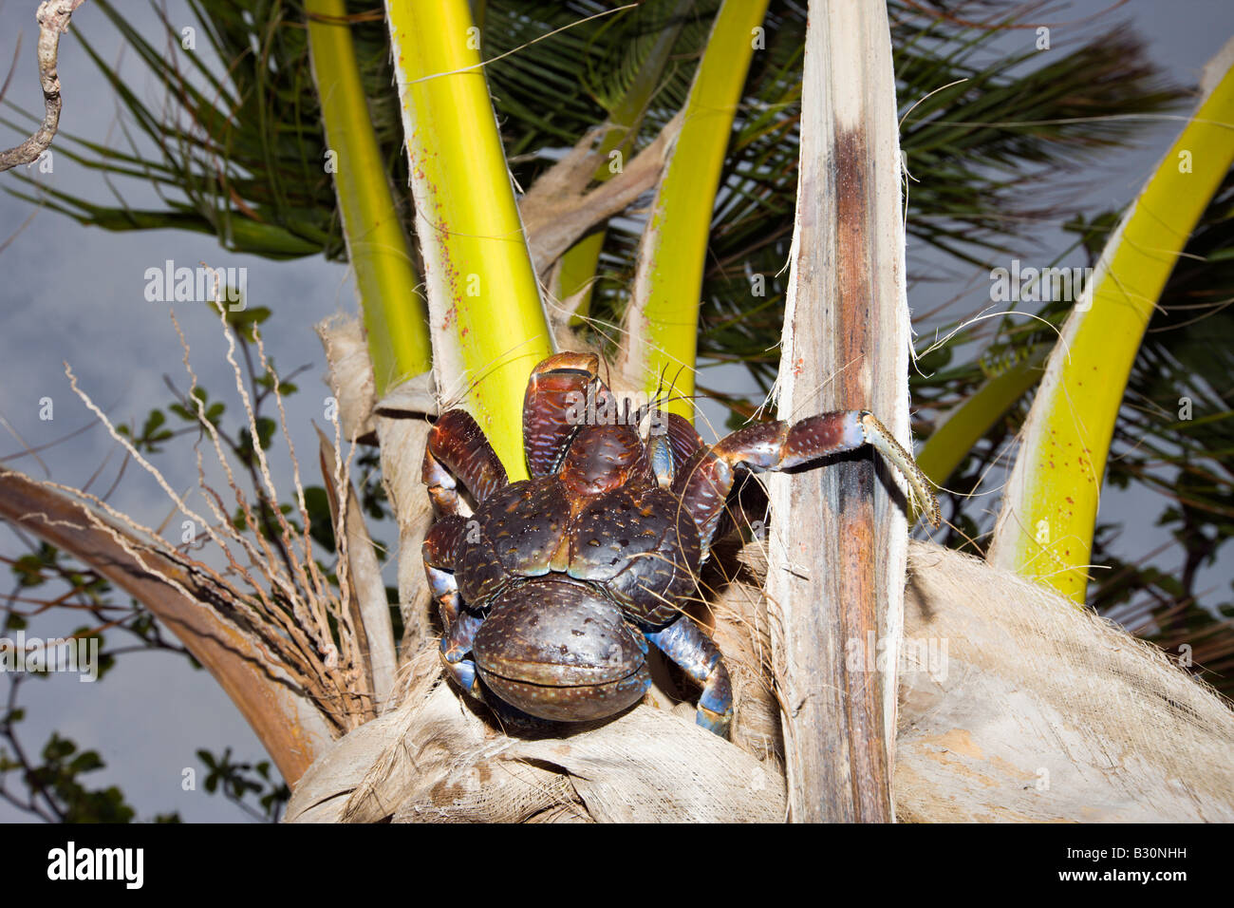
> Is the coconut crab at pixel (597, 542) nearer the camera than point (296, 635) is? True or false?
true
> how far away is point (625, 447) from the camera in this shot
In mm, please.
593 mm
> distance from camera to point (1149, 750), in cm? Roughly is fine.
66 cm
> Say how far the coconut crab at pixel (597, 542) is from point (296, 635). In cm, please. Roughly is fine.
37 cm
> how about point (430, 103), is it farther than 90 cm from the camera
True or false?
false
